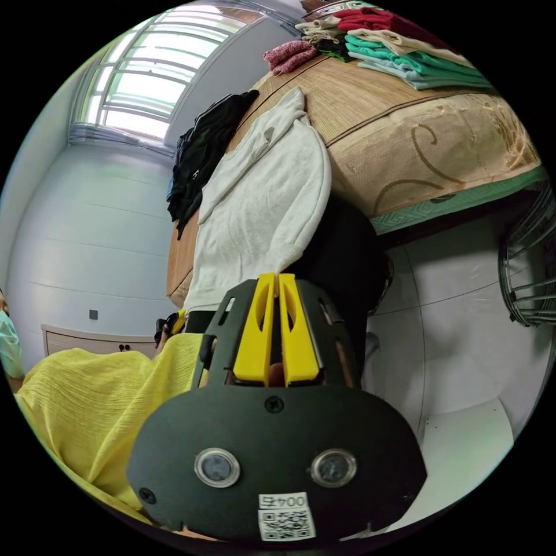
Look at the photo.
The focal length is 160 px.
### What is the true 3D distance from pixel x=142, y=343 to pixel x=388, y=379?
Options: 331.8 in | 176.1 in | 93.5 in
93.5 in

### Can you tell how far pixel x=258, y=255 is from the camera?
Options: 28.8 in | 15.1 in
15.1 in

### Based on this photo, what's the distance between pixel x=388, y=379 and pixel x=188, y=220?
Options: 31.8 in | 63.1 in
63.1 in

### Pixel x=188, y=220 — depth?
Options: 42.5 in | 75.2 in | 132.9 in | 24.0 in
42.5 in

